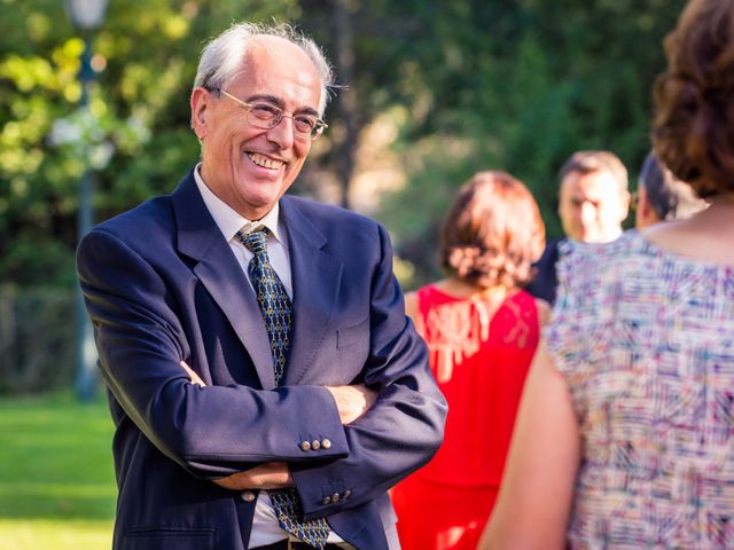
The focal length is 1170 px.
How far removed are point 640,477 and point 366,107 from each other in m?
29.7

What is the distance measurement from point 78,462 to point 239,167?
7761mm

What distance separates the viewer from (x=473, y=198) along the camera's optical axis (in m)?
4.89

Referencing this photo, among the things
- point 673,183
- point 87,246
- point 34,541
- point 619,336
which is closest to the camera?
point 619,336

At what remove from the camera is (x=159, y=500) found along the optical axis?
3021 millimetres

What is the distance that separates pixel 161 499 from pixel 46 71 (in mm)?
22761

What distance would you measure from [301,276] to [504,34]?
23.6 m

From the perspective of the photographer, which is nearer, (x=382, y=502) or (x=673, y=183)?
(x=382, y=502)

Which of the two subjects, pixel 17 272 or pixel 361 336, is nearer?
pixel 361 336

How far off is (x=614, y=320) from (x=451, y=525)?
8.84 feet

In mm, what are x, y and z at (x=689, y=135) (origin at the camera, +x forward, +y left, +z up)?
(2021, -556, 240)

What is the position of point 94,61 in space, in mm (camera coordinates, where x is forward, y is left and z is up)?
(19828, 4603, 3614)

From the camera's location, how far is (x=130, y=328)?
3.06 m

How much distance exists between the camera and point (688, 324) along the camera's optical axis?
2.00m

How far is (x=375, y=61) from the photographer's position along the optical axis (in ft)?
101

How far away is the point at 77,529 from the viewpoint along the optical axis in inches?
308

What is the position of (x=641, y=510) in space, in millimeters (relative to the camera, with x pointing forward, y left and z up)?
(2055, -481, -413)

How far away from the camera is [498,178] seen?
500 centimetres

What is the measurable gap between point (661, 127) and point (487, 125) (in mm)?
21084

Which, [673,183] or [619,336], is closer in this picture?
[619,336]

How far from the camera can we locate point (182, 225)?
329 cm

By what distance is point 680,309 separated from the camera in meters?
2.01

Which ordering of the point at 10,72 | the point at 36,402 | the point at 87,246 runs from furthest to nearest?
1. the point at 10,72
2. the point at 36,402
3. the point at 87,246
